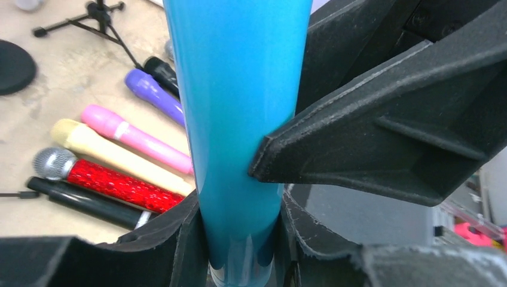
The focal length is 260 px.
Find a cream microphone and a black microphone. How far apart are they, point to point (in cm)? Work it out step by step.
Cream microphone: at (75, 136), depth ≈ 39.6 cm
Black microphone: at (66, 194), depth ≈ 37.2 cm
Difference across the image ≈ 8.5 cm
Depth difference = 39.6 - 37.2 = 2.4 cm
Distance = √(difference across the image² + depth difference²) = √(8.5² + 2.4²) = 8.8 cm
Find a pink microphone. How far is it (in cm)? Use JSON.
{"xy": [108, 124], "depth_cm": 43.0}
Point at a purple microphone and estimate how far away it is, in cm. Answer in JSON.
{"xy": [141, 84], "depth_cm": 48.3}
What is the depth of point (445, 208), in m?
0.764
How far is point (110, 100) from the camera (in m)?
0.489
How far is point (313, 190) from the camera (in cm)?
59.2
